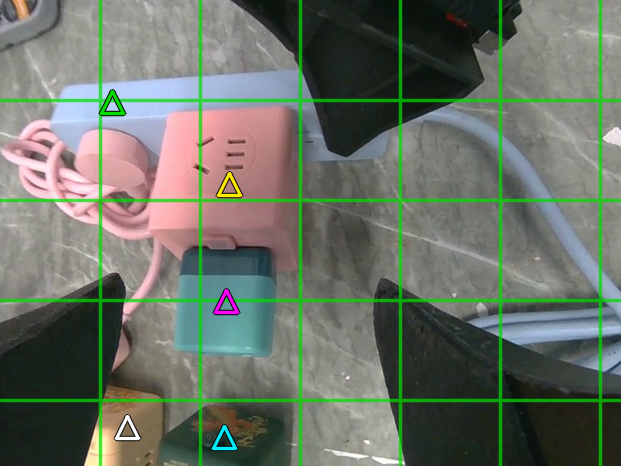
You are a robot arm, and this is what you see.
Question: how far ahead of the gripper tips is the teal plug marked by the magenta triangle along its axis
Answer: around 8 mm

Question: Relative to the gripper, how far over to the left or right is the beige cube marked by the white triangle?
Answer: left: 76 mm

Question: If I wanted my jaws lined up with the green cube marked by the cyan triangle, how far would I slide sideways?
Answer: left: 16 mm

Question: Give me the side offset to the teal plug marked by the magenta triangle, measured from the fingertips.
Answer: left: 10 mm

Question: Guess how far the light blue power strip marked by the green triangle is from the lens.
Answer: around 212 mm

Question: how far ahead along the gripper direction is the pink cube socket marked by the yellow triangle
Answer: around 45 mm

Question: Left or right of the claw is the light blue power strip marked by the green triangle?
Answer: left

